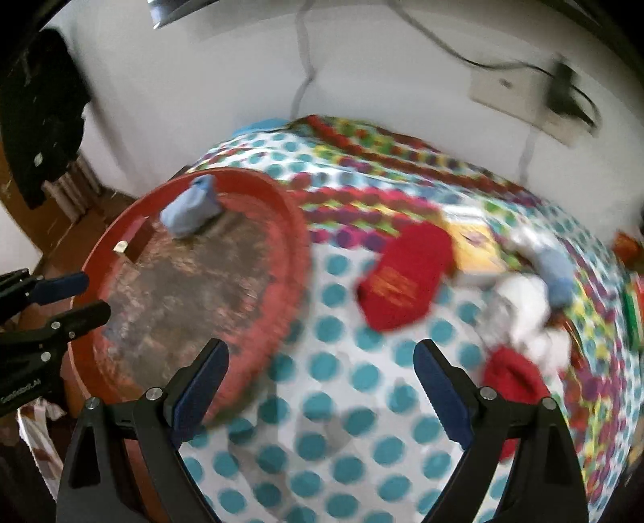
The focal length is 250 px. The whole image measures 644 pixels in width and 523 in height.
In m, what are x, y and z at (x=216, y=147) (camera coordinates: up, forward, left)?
(0.226, 0.375, 0.188)

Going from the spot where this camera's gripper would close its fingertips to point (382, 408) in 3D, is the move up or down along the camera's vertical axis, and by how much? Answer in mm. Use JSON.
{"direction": "down", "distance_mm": 65}

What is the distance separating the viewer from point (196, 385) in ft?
0.242

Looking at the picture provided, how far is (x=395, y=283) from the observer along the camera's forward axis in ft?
0.568

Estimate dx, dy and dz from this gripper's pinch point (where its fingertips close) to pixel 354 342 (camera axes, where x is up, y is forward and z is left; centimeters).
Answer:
(-2.0, 6.6, -2.6)

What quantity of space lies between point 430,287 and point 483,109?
27.9cm

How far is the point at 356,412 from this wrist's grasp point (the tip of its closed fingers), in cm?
8.0

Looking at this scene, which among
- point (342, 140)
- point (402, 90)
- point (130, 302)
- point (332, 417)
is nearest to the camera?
point (332, 417)

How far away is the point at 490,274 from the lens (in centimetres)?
18.6

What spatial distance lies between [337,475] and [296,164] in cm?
35.4

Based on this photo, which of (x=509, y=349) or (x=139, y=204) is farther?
(x=139, y=204)

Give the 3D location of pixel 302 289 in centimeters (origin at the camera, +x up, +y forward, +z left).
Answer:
(-1.2, 18.3, 1.4)

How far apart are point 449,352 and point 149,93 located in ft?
3.042

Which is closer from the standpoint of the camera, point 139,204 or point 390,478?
point 390,478

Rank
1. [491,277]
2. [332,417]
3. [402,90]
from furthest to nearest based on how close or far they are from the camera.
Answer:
1. [402,90]
2. [491,277]
3. [332,417]

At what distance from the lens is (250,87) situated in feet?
1.215

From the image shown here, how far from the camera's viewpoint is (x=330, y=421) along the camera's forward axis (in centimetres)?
16.2

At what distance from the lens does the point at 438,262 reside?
0.597 ft

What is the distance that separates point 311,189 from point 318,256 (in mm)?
108

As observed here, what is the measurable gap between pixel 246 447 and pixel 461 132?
1.478 ft

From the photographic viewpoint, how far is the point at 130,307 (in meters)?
0.229

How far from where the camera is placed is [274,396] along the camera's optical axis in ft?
0.576

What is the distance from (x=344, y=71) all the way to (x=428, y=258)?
0.319 meters

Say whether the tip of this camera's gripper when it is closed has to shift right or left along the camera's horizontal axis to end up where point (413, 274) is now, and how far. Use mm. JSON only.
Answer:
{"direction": "right", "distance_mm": 67}

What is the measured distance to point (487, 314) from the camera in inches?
6.65

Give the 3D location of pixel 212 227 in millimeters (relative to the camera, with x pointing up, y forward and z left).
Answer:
(56, 282, 134)

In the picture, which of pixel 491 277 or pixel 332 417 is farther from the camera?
pixel 491 277
